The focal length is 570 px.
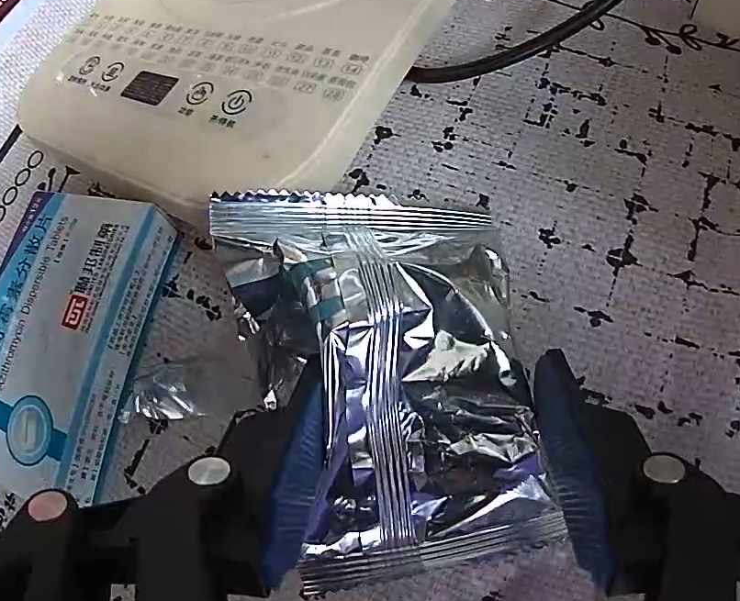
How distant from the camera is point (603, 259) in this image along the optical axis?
15.4 cm

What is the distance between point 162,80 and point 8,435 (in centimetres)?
13.5

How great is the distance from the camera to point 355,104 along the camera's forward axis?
6.36 inches

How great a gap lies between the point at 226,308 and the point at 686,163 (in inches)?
6.17

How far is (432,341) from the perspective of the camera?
129 millimetres

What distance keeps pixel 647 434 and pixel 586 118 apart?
0.352 feet

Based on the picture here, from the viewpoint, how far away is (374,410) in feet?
0.408

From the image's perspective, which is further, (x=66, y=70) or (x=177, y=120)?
(x=66, y=70)

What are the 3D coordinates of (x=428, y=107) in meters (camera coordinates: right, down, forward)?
(0.020, -0.068, 0.191)

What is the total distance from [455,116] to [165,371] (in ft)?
0.426

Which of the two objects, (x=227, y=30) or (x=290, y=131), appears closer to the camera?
(x=290, y=131)

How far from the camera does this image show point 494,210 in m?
0.168

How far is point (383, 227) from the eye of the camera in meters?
0.137

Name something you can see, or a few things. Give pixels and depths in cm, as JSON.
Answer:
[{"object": "silver foil packet", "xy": [406, 371], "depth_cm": 12.7}]

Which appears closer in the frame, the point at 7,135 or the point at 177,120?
the point at 177,120

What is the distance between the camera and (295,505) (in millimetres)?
90

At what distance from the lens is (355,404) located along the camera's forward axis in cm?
12.4

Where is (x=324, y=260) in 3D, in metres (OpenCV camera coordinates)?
(-0.011, -0.009, 0.132)
